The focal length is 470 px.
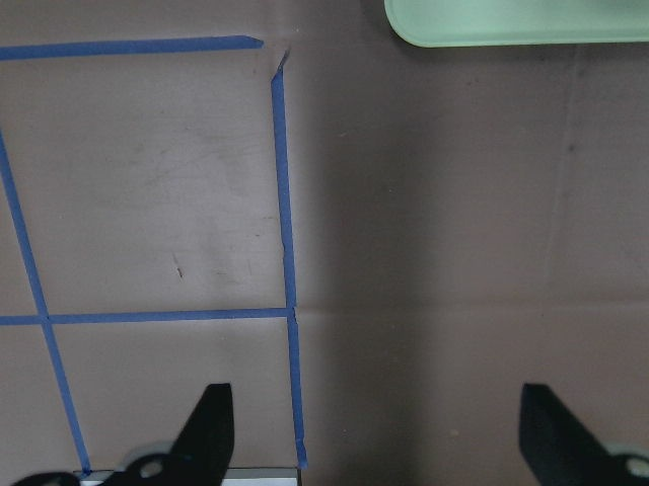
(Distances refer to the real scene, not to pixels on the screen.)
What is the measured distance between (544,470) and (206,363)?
386 mm

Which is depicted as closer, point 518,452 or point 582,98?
point 582,98

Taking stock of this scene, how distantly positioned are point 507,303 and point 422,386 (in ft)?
0.389

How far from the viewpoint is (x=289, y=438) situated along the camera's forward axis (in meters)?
0.496

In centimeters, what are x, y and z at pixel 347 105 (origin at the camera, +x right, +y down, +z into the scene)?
(1.6, -11.3, 38.3)

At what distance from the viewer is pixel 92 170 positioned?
40.1cm

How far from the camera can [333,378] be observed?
1.543 ft

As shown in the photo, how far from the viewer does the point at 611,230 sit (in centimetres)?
41.6

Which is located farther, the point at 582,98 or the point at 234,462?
the point at 234,462

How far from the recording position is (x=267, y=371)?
468 mm

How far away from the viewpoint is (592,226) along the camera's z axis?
0.415 metres

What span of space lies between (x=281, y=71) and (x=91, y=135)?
167mm

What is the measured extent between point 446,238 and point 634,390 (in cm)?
26.0

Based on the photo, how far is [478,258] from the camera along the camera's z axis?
0.426m

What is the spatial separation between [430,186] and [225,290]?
0.208 meters

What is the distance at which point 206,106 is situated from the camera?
0.383 metres

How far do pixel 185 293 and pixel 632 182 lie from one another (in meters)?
0.408

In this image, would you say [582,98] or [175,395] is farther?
[175,395]

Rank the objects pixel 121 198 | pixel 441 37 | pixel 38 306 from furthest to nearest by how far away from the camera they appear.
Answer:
pixel 38 306
pixel 121 198
pixel 441 37

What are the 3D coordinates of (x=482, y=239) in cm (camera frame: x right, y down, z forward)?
(13.8, -0.5, 42.0)

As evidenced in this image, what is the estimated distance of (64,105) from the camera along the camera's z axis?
0.382 m

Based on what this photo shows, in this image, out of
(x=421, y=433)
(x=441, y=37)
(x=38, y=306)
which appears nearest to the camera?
(x=441, y=37)

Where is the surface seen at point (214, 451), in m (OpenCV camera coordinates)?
(-0.030, 0.056, 0.126)
